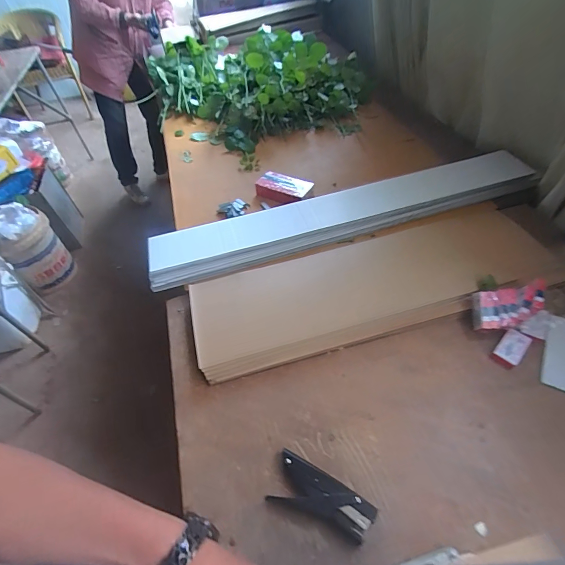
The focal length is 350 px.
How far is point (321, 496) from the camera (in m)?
0.498
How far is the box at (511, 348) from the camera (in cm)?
62.8
